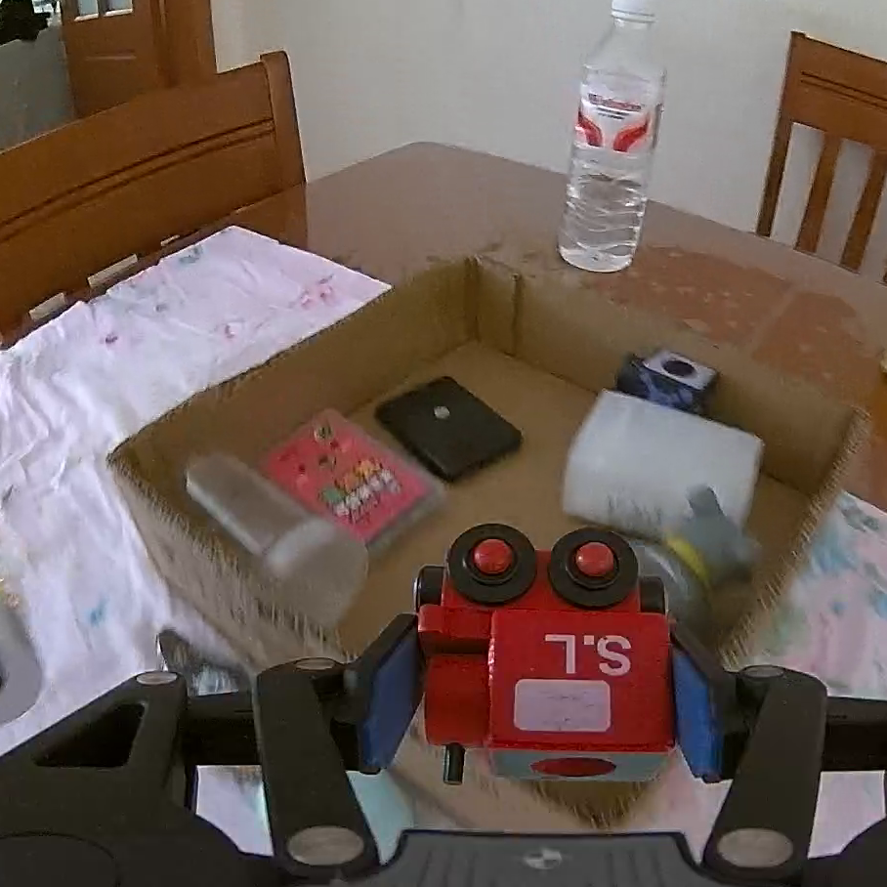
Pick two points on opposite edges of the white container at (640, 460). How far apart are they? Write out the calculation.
Actual size ≈ 8.3 cm
Edge pixels: (572, 447), (751, 501)
Size in pixels = √((751 - 572)² + (501 - 447)²) = 187 px
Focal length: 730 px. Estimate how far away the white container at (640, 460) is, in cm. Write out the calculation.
Distance = focal length × actual size / size in pixels = 730 × 8.3 / 187 = 32.4 cm
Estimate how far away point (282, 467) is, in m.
0.337
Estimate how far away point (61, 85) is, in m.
2.052
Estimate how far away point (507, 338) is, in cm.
43.3
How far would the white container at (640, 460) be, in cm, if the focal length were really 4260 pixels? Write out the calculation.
Distance = focal length × actual size / size in pixels = 4260 × 8.3 / 187 = 189.1 cm
